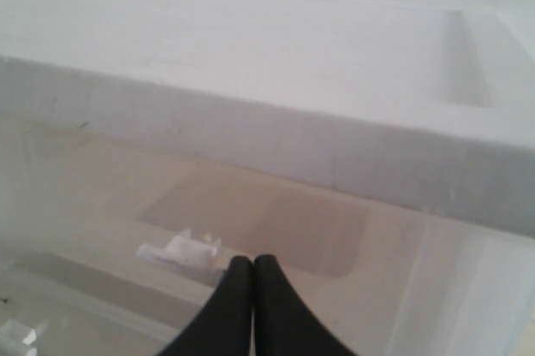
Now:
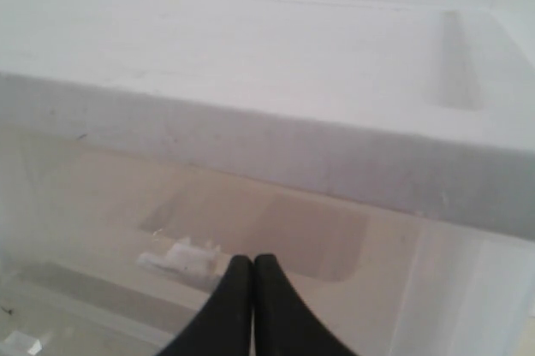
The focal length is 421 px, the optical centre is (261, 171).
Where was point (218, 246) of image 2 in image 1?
[219, 239]
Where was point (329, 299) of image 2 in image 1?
[330, 294]
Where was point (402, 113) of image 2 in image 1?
[411, 108]
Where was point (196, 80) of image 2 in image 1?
[201, 70]
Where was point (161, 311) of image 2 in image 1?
[159, 303]
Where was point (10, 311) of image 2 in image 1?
[6, 300]
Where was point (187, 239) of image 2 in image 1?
[187, 232]
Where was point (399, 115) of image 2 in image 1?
[408, 110]
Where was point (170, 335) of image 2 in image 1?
[170, 329]
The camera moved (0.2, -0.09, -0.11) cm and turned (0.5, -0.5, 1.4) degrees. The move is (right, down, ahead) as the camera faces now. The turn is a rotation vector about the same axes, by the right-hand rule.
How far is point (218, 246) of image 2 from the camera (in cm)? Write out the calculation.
Same point in image 1: (219, 239)
Lens distortion: small
Without the rotation = (219, 239) rotated by (-0.5, 0.5, -1.4) degrees = (224, 244)
Parallax in x = 224 - 218 = 6 px, too small to triangulate
Estimated depth ~ 13.3 cm
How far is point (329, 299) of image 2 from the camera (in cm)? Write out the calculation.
Same point in image 1: (330, 294)
Lens distortion: small
Without the rotation = (330, 294) rotated by (-0.5, 0.5, -1.4) degrees = (337, 296)
Parallax in x = 337 - 329 = 8 px, too small to triangulate
Estimated depth ~ 12.4 cm
